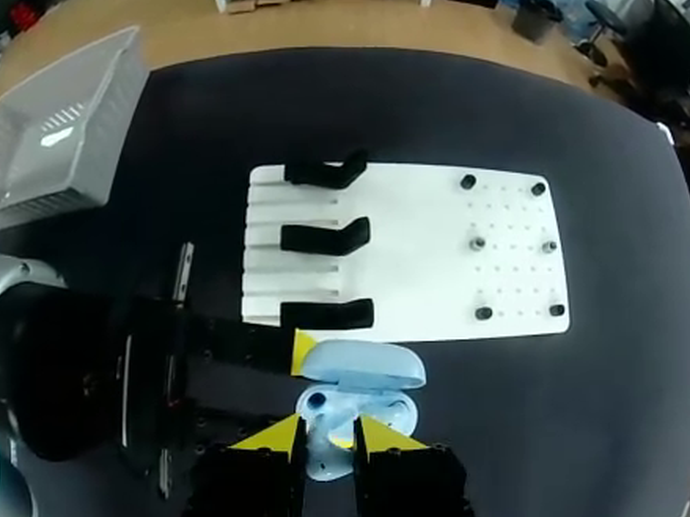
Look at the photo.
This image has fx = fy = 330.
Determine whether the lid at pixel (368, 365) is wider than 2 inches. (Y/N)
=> N
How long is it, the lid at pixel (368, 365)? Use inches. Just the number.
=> 1.8
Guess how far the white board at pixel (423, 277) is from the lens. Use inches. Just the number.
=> 10.6
